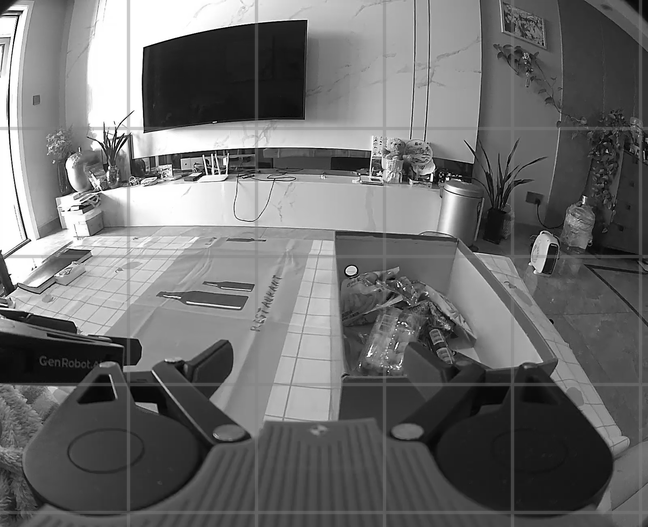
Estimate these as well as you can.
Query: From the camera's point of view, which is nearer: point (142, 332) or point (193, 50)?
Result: point (142, 332)
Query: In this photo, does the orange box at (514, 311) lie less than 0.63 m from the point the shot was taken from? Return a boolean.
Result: true
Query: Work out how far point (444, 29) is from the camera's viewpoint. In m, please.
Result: 1.42
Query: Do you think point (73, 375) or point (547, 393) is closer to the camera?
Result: point (547, 393)
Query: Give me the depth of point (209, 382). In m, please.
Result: 0.11
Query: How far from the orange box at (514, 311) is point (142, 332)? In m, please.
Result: 0.52
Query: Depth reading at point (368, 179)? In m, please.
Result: 1.88
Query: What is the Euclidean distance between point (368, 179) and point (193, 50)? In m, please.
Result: 1.52
